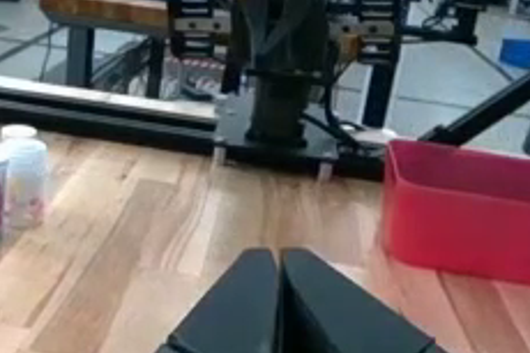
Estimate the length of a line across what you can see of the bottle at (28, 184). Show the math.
Real size ~ 7.0 cm
Edge pixels: (27, 139), (29, 226)
Size in the image = sqrt((29 - 27)**2 + (226 - 139)**2) = 87 px
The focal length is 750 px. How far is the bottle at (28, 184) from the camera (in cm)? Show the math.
Distance = focal length * real size / size in the image = 750 * 7.0 / 87 = 60.3 cm
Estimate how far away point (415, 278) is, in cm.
57.5
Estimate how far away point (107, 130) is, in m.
0.795
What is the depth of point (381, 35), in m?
0.609
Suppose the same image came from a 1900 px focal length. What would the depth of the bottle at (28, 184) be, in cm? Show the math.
Distance = focal length * real size / size in the image = 1900 * 7.0 / 87 = 152.9 cm
